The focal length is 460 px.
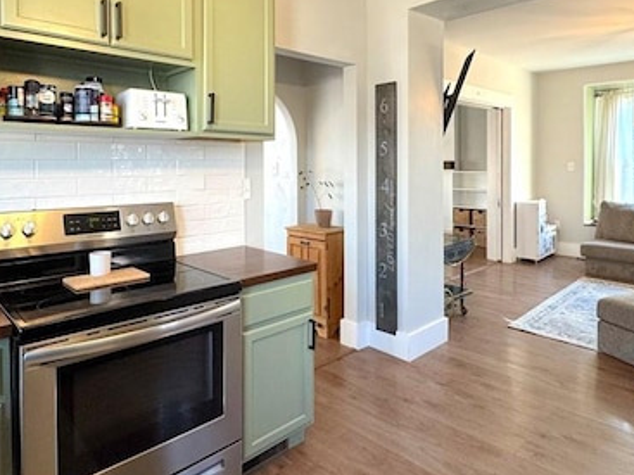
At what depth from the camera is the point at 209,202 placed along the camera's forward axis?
2.53m

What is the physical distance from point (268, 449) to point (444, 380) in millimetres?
1283

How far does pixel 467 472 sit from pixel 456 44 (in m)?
4.19

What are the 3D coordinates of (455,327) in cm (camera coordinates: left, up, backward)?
(-117, -72, -398)

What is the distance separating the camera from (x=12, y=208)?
74.9 inches

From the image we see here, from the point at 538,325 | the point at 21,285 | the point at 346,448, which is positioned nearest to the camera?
the point at 21,285

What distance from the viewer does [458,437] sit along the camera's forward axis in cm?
247

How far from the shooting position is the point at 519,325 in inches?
156

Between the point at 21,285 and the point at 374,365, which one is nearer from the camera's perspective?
the point at 21,285

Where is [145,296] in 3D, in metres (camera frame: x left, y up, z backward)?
(0.60, -0.19, -1.67)

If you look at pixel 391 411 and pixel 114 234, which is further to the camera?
pixel 391 411

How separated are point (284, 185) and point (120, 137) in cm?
255

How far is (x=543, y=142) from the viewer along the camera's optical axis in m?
6.59

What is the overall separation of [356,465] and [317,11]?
8.63ft

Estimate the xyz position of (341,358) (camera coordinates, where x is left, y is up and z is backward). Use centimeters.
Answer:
(-18, -83, -343)

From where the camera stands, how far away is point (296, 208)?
4.46 metres

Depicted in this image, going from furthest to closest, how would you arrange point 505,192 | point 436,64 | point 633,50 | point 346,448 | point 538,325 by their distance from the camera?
1. point 505,192
2. point 633,50
3. point 538,325
4. point 436,64
5. point 346,448

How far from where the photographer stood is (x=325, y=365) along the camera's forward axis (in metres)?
3.31

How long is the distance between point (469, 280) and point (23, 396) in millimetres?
4803

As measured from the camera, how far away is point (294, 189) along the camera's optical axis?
4420mm

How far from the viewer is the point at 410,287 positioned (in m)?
3.33

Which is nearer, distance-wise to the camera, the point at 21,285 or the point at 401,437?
the point at 21,285

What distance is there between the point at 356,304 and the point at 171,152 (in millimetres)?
1836
